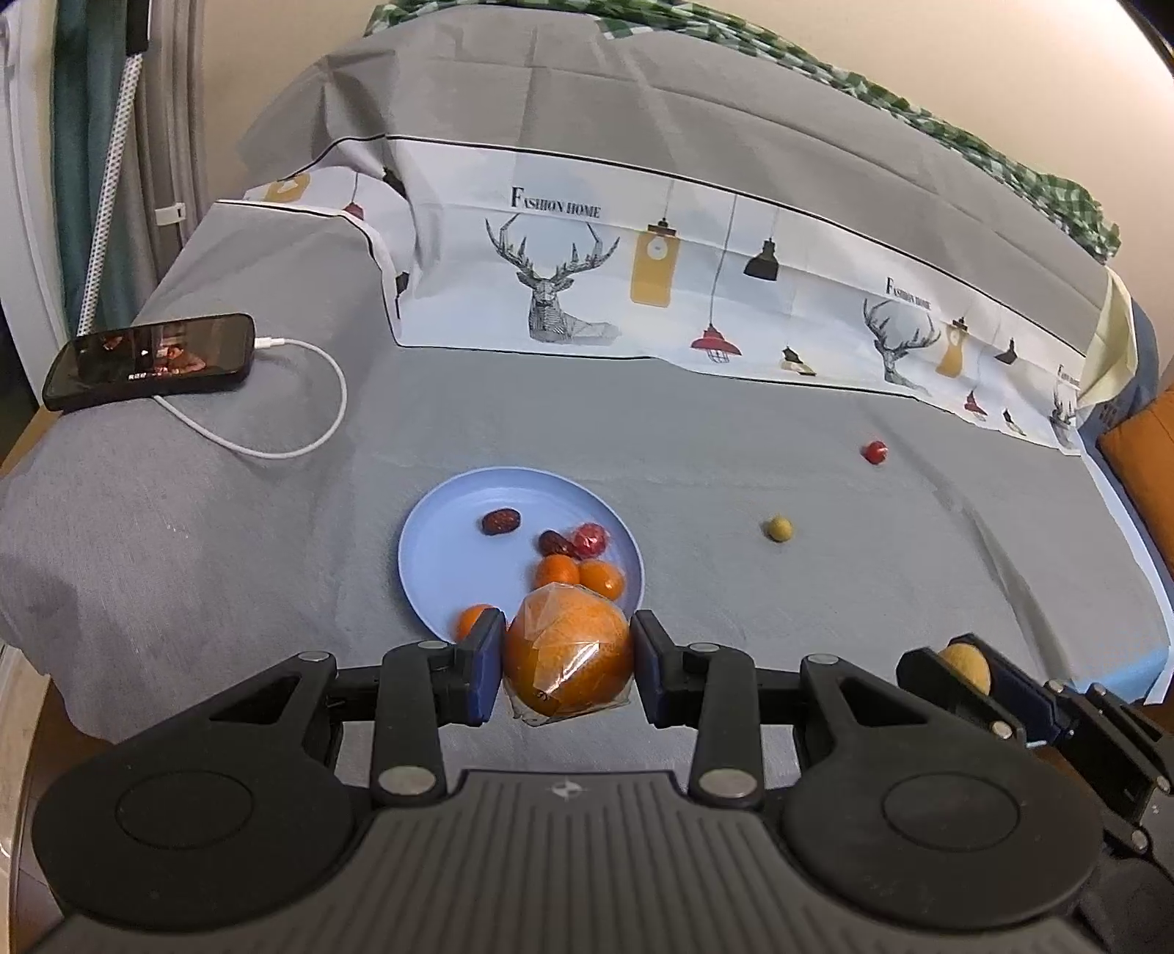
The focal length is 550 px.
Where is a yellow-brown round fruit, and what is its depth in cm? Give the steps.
Pixel: (569, 643)
Opposite edges: (510, 625), (626, 683)
Apparent span = sqrt((626 - 510)^2 + (683 - 625)^2) = 130 px
True span: about 3.2 cm
Depth = focal length * true span / apparent span = 550 * 3.2 / 130 = 13.5 cm
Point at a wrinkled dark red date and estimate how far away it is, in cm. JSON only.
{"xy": [499, 521], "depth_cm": 45.1}
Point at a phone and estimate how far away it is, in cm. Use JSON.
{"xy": [181, 356], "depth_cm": 28.4}
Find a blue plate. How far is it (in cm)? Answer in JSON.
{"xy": [454, 568], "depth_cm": 42.2}
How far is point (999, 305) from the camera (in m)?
0.755
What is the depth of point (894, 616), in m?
0.484
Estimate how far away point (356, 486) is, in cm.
44.3
